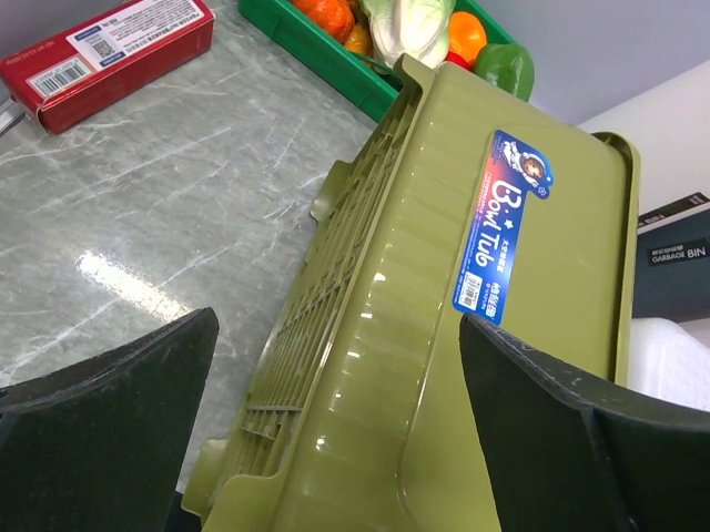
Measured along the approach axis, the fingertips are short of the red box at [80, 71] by 27.3 cm.
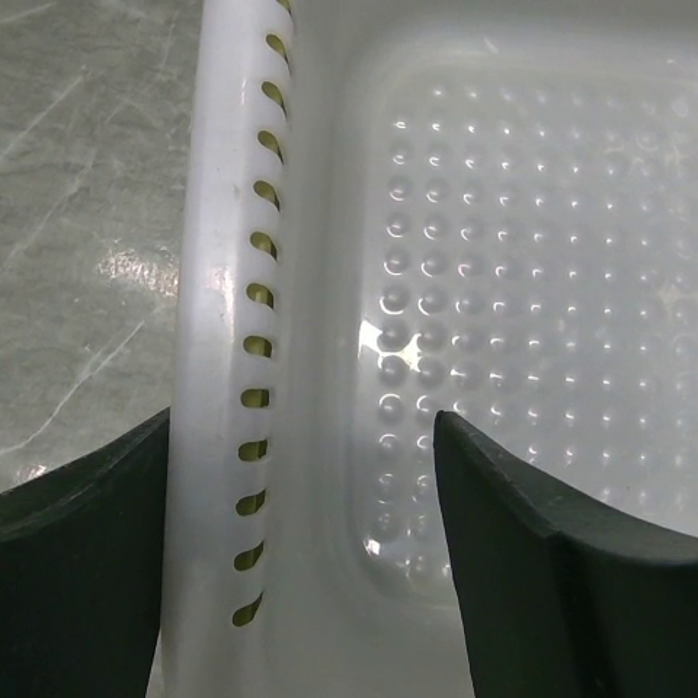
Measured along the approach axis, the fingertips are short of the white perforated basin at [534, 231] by 12.8 cm.
